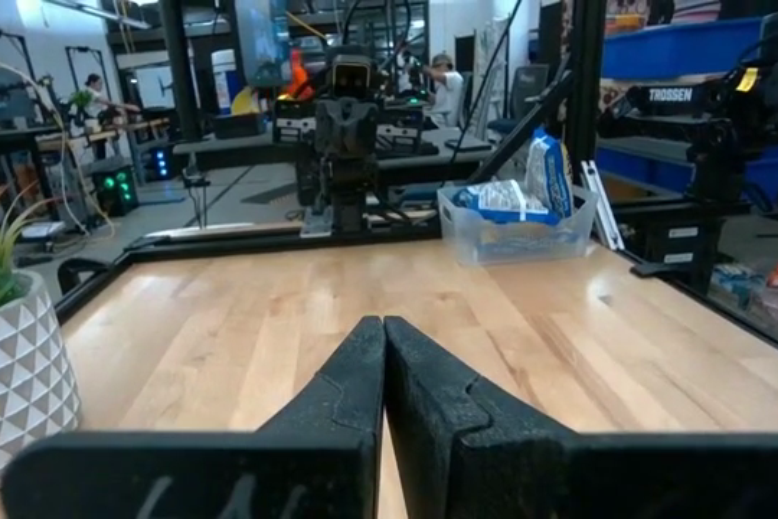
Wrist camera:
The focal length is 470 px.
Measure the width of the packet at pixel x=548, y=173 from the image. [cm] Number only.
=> 5.5
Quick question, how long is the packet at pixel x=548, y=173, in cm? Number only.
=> 9.7
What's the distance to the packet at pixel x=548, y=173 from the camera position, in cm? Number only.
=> 61.6
